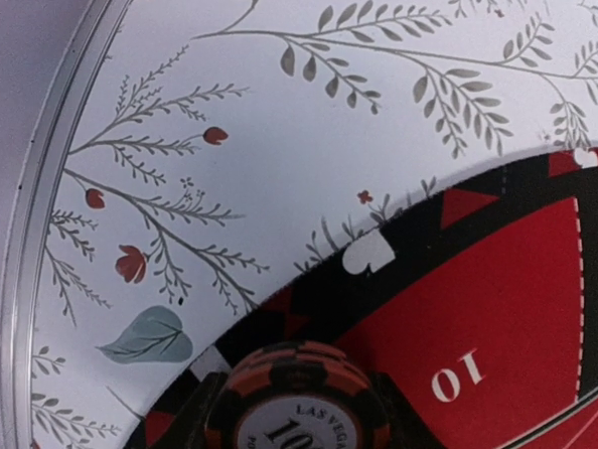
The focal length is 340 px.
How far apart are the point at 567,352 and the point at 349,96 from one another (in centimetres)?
12.6

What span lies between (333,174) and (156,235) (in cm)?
5.6

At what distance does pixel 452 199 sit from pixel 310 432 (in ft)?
0.25

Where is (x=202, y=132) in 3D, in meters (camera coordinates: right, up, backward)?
(-0.029, 0.027, -0.097)

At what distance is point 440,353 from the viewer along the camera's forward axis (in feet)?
0.32

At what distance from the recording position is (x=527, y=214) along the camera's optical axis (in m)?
0.10

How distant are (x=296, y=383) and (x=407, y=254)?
0.168 ft

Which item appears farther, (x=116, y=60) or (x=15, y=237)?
(x=15, y=237)

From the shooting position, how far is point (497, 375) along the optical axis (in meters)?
0.10

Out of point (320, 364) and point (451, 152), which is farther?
point (451, 152)

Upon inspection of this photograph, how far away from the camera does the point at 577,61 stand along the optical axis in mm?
99

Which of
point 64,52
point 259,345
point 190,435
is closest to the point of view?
point 190,435

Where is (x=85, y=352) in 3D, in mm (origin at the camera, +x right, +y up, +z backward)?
(-73, -45, -97)

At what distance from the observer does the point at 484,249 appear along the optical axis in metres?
0.10

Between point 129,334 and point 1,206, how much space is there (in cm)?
11.0

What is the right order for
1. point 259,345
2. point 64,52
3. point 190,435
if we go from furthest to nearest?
point 64,52 > point 259,345 > point 190,435

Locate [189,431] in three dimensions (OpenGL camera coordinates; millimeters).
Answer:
(-23, -45, -62)

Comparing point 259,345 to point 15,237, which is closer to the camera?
point 259,345

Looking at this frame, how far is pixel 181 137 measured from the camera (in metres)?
0.10

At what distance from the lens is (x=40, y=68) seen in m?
0.12

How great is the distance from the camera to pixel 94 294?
0.317 ft

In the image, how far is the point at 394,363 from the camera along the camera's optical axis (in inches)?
3.82

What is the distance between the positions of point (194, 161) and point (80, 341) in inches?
2.90
